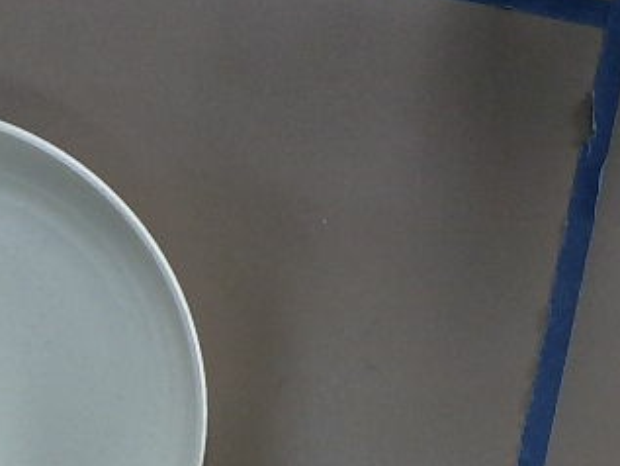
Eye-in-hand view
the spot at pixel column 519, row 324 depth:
0.321 meters.
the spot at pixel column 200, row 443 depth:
0.314 meters.
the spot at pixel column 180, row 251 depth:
0.329 meters.
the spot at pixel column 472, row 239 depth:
0.319 meters.
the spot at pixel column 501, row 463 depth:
0.325 meters.
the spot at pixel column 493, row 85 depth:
0.314 meters.
